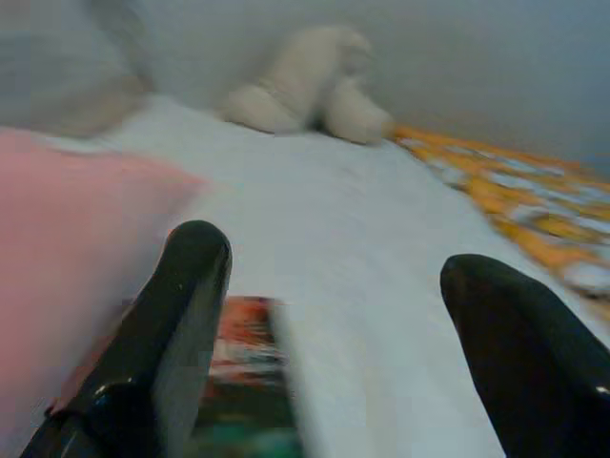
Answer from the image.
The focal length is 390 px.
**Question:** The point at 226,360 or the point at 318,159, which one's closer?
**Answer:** the point at 226,360

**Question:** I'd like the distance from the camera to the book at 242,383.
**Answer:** 11.4 inches

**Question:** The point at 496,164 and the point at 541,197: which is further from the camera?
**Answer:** the point at 496,164

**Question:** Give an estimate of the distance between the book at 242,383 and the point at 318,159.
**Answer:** 25.5 inches

